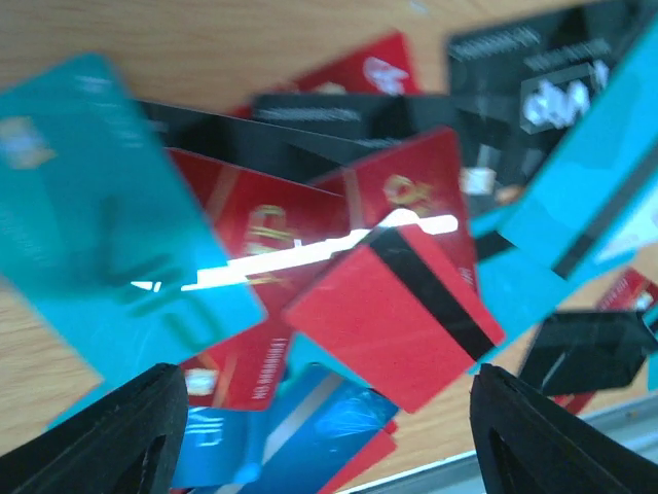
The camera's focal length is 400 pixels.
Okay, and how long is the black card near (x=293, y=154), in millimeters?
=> 52mm
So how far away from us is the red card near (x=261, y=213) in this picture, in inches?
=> 4.6in
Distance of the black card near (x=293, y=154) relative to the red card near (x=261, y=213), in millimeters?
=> 19mm
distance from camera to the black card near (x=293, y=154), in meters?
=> 0.113m
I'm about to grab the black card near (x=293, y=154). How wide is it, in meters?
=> 0.013m
